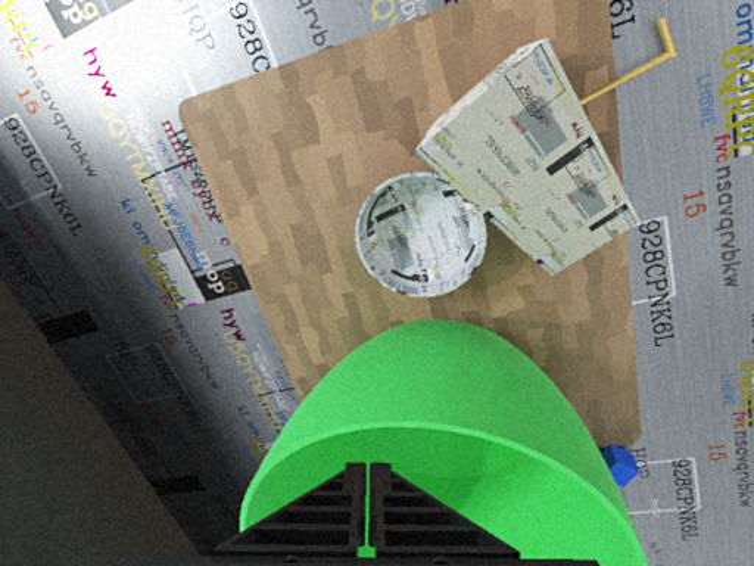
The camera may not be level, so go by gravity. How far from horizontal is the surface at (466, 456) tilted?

0°

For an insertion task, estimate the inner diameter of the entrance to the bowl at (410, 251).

8.9 centimeters

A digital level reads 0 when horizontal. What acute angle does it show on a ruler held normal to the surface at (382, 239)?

47°

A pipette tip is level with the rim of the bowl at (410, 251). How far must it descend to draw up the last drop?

3.3 centimeters

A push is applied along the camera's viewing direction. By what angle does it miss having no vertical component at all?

62°

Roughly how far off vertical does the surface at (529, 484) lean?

19°

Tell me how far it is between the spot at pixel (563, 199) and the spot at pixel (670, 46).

11.2 centimeters

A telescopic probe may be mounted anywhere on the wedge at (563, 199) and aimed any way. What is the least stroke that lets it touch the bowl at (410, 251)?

0.5 centimeters

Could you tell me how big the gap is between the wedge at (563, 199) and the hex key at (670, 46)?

0.6 centimeters

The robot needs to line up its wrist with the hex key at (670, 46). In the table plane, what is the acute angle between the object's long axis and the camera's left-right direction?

31°

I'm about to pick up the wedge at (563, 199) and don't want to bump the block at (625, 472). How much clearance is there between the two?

17.7 centimeters

